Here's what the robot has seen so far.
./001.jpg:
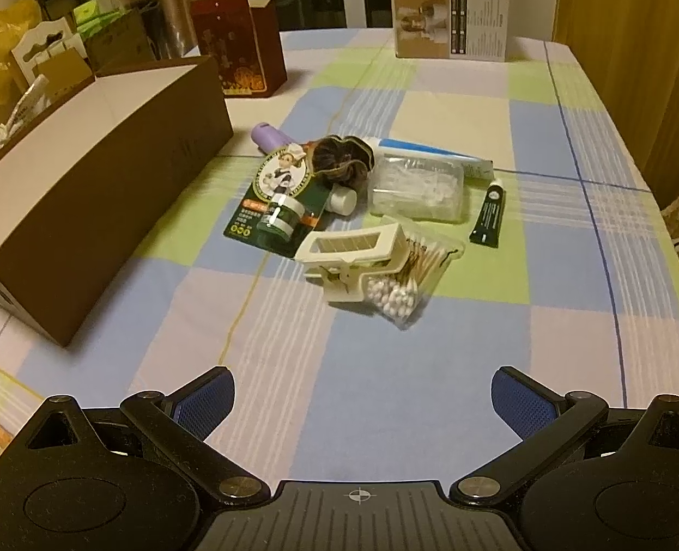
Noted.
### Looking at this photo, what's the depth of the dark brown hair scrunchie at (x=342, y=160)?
35.8 centimetres.

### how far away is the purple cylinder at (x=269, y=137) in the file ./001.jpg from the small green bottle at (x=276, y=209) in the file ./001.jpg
14.8 centimetres.

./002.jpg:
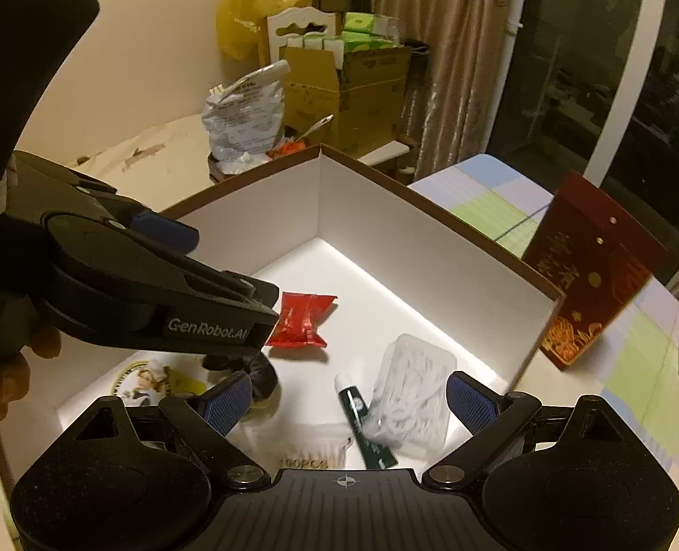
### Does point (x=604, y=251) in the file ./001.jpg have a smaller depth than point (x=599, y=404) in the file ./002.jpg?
No.

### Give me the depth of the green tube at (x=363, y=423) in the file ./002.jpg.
22.8 centimetres.

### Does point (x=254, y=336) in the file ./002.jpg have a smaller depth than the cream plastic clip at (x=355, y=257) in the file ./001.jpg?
Yes.

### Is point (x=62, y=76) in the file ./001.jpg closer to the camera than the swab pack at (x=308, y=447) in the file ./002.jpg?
No.

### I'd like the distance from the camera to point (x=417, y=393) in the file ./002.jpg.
22.9 centimetres.

